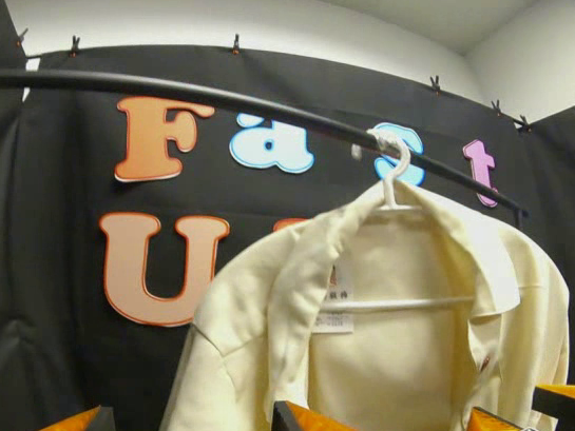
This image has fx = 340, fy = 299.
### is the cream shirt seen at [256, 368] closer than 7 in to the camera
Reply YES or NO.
NO

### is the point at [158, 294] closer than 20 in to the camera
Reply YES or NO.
NO

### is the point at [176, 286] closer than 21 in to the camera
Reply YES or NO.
NO

